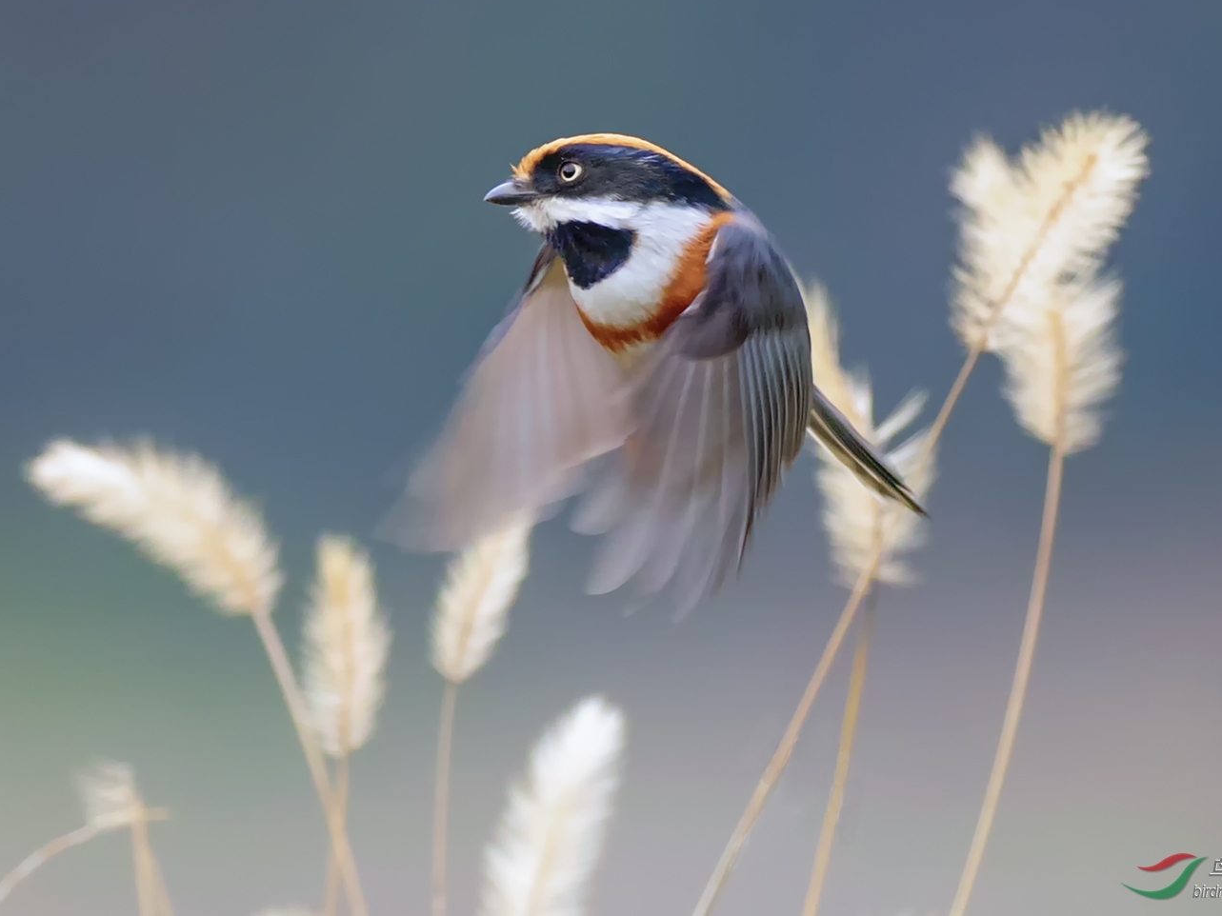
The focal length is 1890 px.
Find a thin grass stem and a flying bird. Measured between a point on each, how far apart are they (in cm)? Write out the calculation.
Thin grass stem: at (313, 759), depth: about 24.7 cm
Flying bird: at (635, 374), depth: about 19.4 cm
Offset across the image: about 6.2 cm
Depth offset = 24.7 - 19.4 = 5.3 cm
Total distance = sqrt(offset across the image^2 + depth offset^2) = sqrt(6.2^2 + 5.3^2) = 8.2 cm
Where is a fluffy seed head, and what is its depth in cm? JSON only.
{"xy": [840, 487], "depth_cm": 24.6}
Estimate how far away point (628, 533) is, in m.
0.178
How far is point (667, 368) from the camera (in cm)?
18.7
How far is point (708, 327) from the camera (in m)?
0.191
